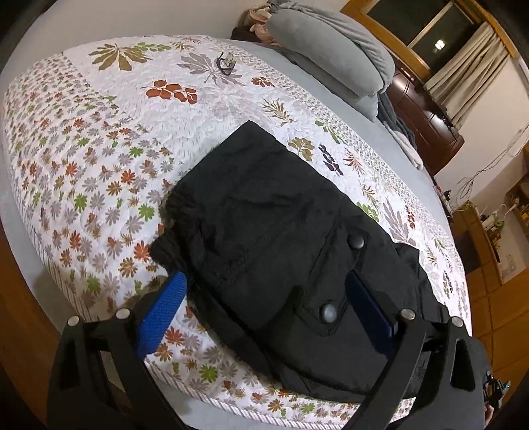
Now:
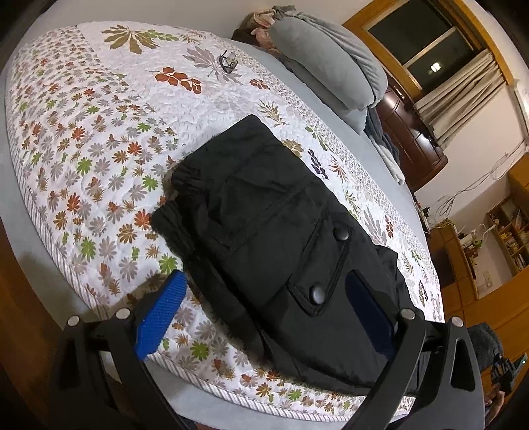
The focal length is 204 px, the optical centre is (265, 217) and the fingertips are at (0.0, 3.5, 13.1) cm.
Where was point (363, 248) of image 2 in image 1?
[381, 252]
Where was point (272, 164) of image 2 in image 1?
[274, 175]
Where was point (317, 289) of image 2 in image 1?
[328, 307]
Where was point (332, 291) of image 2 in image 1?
[346, 306]
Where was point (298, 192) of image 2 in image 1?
[306, 202]
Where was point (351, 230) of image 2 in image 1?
[367, 236]
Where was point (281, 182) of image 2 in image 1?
[286, 194]
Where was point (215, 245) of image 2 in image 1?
[212, 277]
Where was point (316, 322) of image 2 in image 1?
[327, 341]
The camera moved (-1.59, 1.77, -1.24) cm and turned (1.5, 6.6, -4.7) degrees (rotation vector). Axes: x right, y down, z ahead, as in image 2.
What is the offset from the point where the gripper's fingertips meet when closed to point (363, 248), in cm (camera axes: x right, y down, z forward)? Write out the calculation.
Same point in image 1: (381, 252)
Lens distortion: too large to triangulate
Depth ≈ 23.2 cm
Right of the camera ≈ 12.2 cm
Down from the camera ≈ 3.8 cm
Offset = (right, down, depth) − fingertips = (12.2, 3.8, 23.2) − (0.0, 3.5, 13.1) = (12.2, 0.3, 10.1) cm
Would closing now pinch that exact spot? no
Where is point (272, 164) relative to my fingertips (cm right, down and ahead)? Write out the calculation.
Same point in image 1: (274, 175)
Lens distortion: small
With the camera's turn undone = (274, 175) rotated by (-1.5, -6.6, 4.7) degrees = (254, 180)
Shift in x = 254 − 272 = -18 px
Pixels from centre = 254 − 265 = -11 px
Depth = (focal length × move right − pixels from centre × move ahead) / shift = (204 × (-1.59) − (-11) × (-1.24)) / (-18) = (-324.36 − 13.64) / (-18) = -338 / (-18) = 18.8 cm
Right of the camera ≈ 0.6 cm
Down from the camera ≈ -5.1 cm
Offset = (right, down, depth) − fingertips = (0.6, -5.1, 18.8) − (0.0, 3.5, 13.1) = (0.6, -8.6, 5.7) cm
Would closing now pinch that exact spot? no
